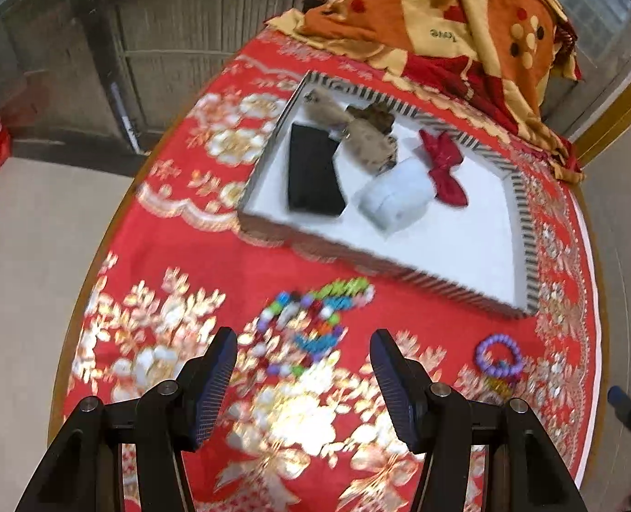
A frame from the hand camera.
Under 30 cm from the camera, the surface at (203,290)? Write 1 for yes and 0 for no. 1
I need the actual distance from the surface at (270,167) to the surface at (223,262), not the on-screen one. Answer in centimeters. 10.8 cm
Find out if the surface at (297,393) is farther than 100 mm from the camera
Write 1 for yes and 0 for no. 1
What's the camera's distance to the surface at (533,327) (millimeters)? 279 mm
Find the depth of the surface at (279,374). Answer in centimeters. 20.6 cm
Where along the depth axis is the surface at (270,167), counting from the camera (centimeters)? 27.2 cm
